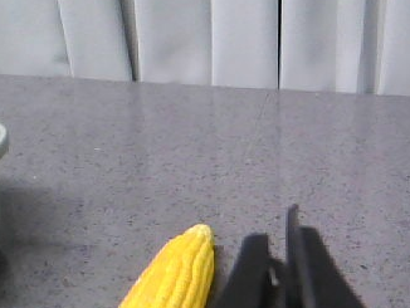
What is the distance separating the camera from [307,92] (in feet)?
2.57

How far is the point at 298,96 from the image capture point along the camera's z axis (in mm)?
773

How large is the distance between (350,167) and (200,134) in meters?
0.17

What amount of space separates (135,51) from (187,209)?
35.5 centimetres

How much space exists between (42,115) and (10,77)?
150 mm

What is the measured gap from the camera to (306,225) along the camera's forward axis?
517 mm

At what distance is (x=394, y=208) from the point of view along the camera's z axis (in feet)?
1.76

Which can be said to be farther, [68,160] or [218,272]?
[68,160]

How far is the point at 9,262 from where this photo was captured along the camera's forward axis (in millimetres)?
502

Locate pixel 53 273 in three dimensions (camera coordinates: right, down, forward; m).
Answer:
(-0.112, 0.088, 0.488)

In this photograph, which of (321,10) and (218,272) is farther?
(321,10)

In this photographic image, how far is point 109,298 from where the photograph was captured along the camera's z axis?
1.502 feet

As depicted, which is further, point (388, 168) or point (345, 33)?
point (345, 33)

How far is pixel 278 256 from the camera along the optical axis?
0.334ft

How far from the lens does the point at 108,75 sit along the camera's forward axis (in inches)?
33.51

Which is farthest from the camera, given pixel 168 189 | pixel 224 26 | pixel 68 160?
pixel 224 26

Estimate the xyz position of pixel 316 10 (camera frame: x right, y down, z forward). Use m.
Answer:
(0.136, -0.176, 0.741)

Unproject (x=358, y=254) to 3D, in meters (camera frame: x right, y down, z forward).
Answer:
(0.120, 0.079, 0.482)

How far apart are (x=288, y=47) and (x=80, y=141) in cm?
27.9

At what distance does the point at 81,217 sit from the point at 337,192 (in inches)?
8.98

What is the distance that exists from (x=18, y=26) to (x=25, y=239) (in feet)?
1.37

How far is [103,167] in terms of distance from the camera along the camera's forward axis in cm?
63.0

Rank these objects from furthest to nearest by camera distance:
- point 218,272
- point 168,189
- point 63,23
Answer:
point 63,23 → point 168,189 → point 218,272
